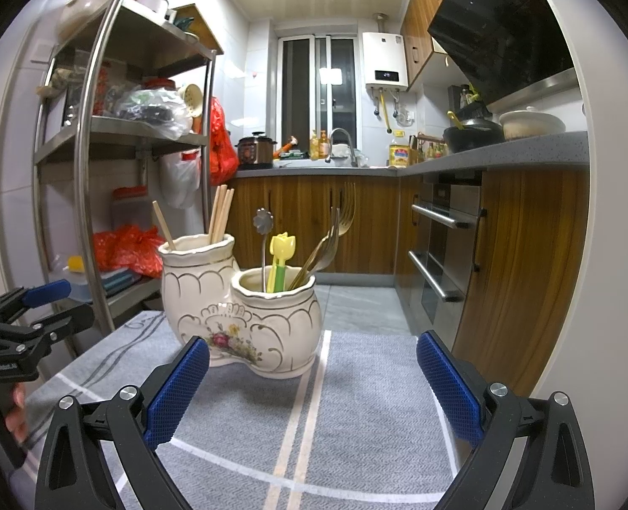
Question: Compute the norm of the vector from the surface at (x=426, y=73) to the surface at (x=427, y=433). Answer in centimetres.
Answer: about 197.1 cm

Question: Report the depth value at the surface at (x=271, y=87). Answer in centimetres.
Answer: about 198.0 cm

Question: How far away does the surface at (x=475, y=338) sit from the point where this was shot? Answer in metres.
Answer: about 0.509 m

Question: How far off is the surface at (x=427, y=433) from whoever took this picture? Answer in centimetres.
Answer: about 16.3 cm

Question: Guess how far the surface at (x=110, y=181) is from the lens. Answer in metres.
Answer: about 0.753 m

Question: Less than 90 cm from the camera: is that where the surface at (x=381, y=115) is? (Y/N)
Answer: N

